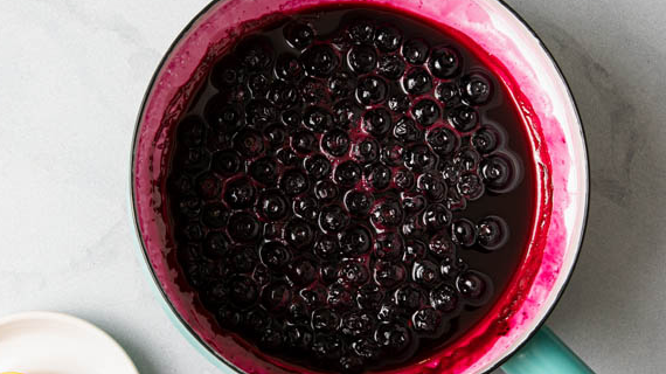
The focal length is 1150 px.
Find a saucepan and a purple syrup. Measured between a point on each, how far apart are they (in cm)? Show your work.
Saucepan: at (533, 277), depth ≈ 44.2 cm
Purple syrup: at (349, 191), depth ≈ 43.6 cm
Gap across the image ≈ 7.8 cm
Depth gap = 44.2 - 43.6 = 0.6 cm
Total distance = √(gap across the image² + depth gap²) = √(7.8² + 0.6²) = 7.8 cm
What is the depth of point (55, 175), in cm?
47.6
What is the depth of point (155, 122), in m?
0.42
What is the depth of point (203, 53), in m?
0.43
